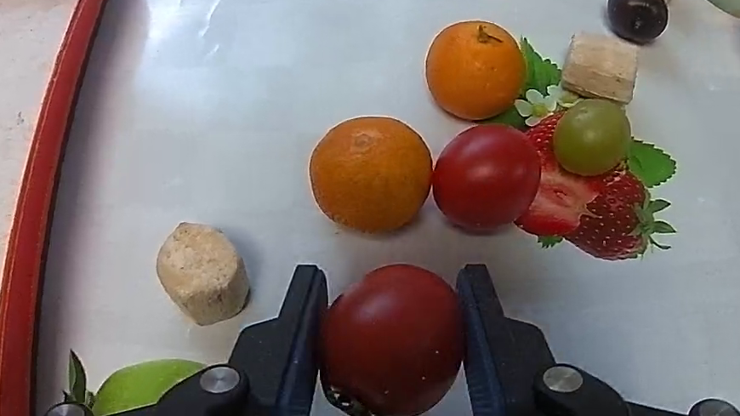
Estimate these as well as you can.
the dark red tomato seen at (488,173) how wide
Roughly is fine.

Roughly 0.03 m.

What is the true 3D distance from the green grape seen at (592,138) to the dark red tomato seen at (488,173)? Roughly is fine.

Roughly 0.04 m.

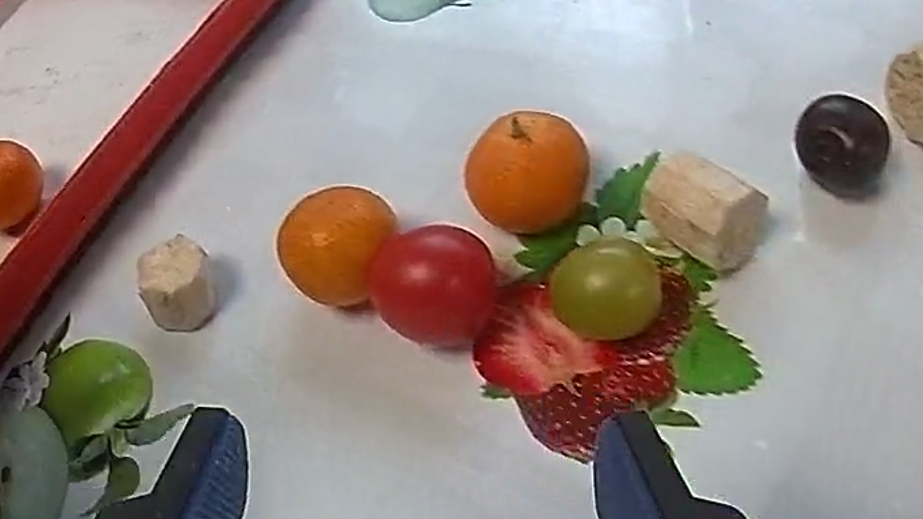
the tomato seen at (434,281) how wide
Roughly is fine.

Roughly 0.03 m.

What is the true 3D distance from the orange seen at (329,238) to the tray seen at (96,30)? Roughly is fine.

Roughly 0.24 m.

